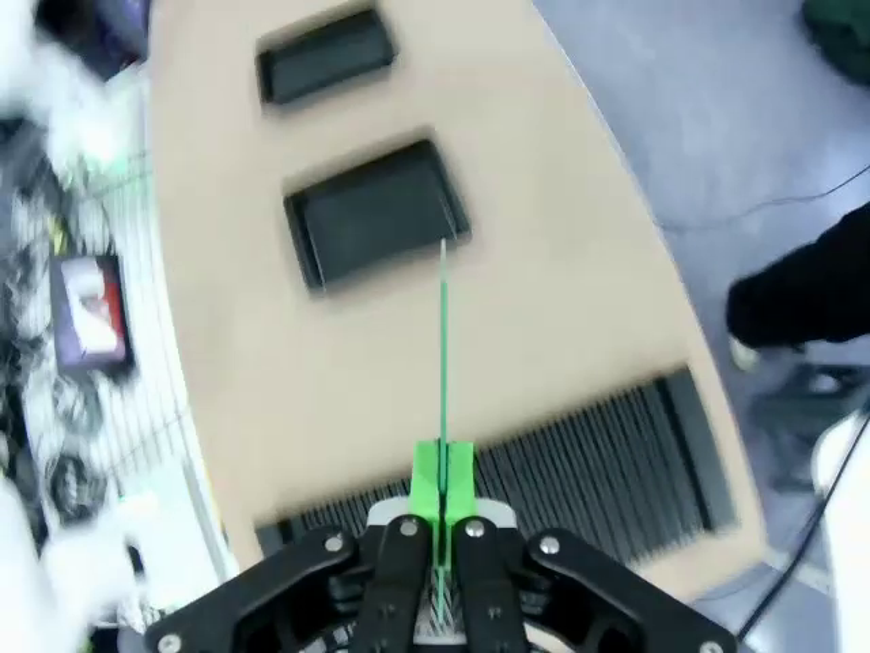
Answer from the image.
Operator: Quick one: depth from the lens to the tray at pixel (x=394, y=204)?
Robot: The camera is 55.0 centimetres from the tray at pixel (x=394, y=204).
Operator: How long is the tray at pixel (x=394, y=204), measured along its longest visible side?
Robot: Probably 18.8 centimetres.
